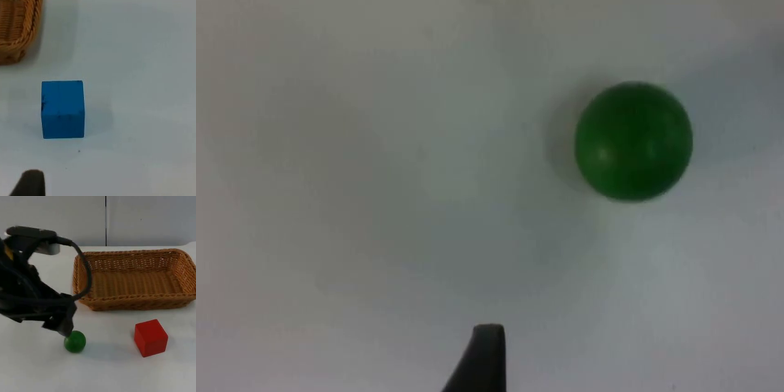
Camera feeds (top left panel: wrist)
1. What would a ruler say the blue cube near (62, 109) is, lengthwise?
~6.8 cm
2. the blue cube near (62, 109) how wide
~4.8 cm
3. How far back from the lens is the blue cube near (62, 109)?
~42.2 cm
